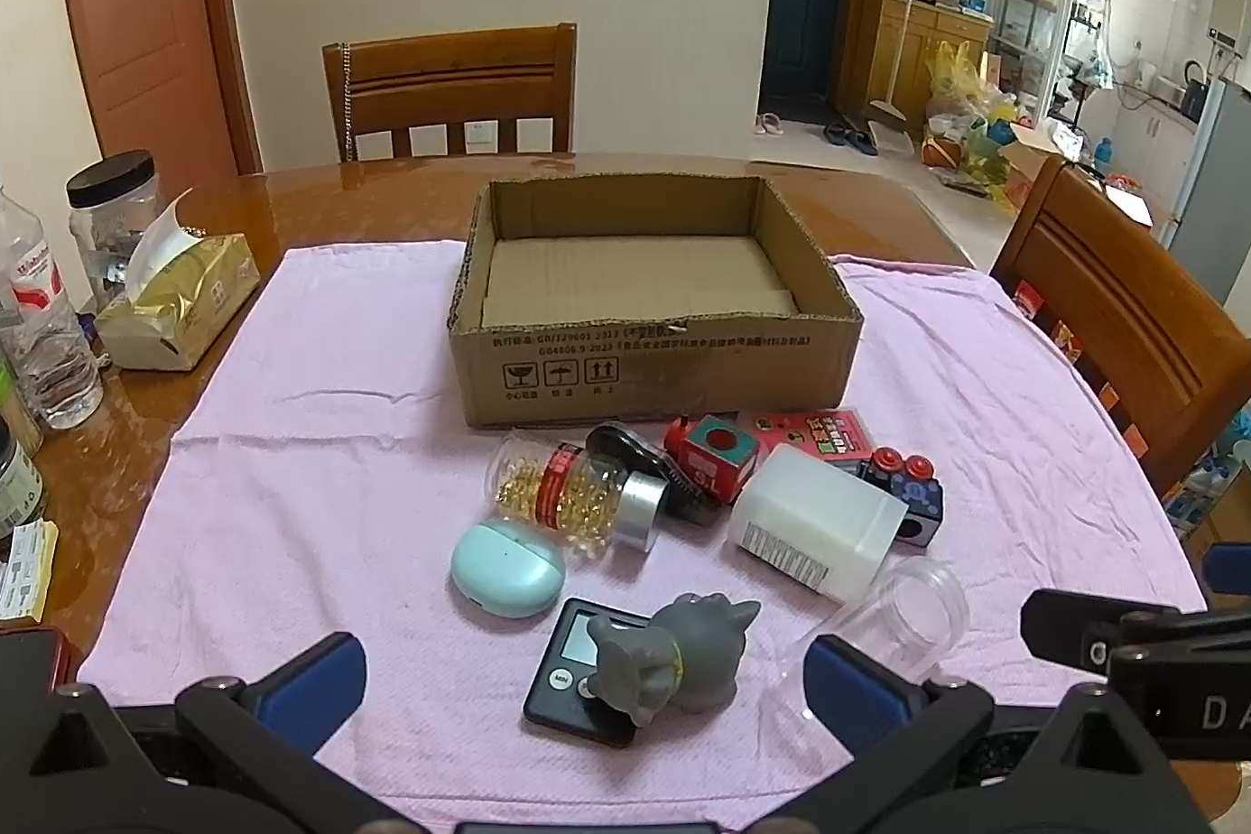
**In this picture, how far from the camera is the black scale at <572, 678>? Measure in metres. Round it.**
Approximately 0.30 m.

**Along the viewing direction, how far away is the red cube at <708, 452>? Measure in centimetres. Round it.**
It's about 35 cm away.

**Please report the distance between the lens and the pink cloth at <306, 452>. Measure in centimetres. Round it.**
Roughly 41 cm from the viewpoint.

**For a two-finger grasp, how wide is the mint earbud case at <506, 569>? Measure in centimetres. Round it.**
I'd estimate 6 cm.

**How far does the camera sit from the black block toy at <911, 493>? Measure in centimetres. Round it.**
About 36 cm.

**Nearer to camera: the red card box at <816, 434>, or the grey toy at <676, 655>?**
The grey toy is the nearer one.

